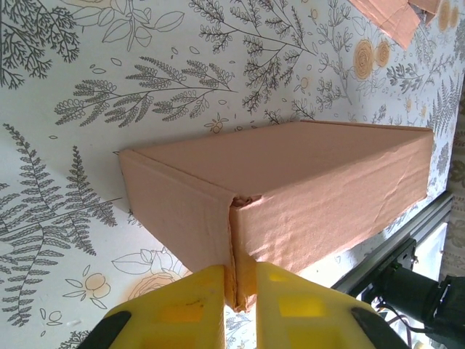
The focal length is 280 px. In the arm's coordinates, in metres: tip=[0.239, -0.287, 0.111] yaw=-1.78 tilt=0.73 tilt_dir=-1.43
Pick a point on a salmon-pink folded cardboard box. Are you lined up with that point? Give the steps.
Salmon-pink folded cardboard box: pixel (312, 182)
Going straight down, the gripper lands at: (209, 258)
Offset right in the picture ≈ 0.028 m
Offset up in the picture ≈ 0.030 m
Picture right, in the arm's axes = (cos(yaw), sin(yaw)) = (cos(-1.78), sin(-1.78)) = (-0.208, -0.978)
Picture up, in the arm's axes = (-sin(yaw), cos(yaw)) = (0.978, -0.208)
Move = offset right · picture right + offset up · picture up = 0.028 · (-0.208, -0.978) + 0.030 · (0.978, -0.208) = (0.024, -0.034) m
Goal = tip + move = (0.239, -0.287) + (0.024, -0.034) = (0.263, -0.321) m
Length of the move = √(0.024² + (-0.034)²) = 0.042 m
Lined up (within 0.02 m)? 0.042 ≥ 0.02, so no
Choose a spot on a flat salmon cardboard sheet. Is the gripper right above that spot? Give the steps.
Flat salmon cardboard sheet: pixel (389, 18)
Going straight down, the gripper lands at: (209, 258)
Offset right in the picture ≈ 0.278 m
Offset up in the picture ≈ 0.148 m
Picture right, in the arm's axes = (cos(yaw), sin(yaw)) = (cos(-1.78), sin(-1.78)) = (-0.208, -0.978)
Picture up, in the arm's axes = (-sin(yaw), cos(yaw)) = (0.978, -0.208)
Move = offset right · picture right + offset up · picture up = 0.278 · (-0.208, -0.978) + 0.148 · (0.978, -0.208) = (0.087, -0.303) m
Goal = tip + move = (0.239, -0.287) + (0.087, -0.303) = (0.326, -0.590) m
Length of the move = √(0.087² + (-0.303)²) = 0.315 m
Lined up (within 0.02 m)? 0.315 ≥ 0.02, so no
